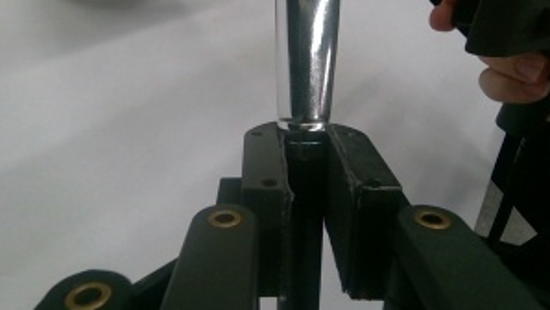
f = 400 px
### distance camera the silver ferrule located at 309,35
8.2 centimeters

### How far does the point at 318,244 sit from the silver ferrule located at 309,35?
4.9 centimeters

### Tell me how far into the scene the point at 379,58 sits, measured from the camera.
35.2 centimeters

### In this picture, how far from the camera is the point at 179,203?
19.0 centimeters

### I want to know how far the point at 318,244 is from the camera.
9.8 centimeters

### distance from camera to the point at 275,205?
7.5 centimeters

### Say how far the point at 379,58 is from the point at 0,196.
29.8 centimeters

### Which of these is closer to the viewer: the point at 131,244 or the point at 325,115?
the point at 325,115

